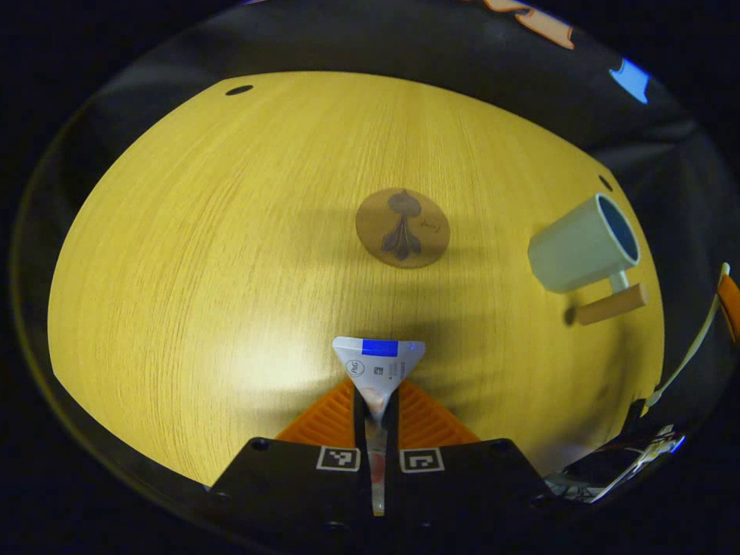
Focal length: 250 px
Camera-to-pale cup at (582, 246) range? Roughly is fine.
Roughly 6 in.
Camera-to-pixel (381, 133) range? Roughly is fine.
Roughly 10 in.
Camera-to-pixel (270, 182) range? Roughly is fine.
Roughly 8 in.
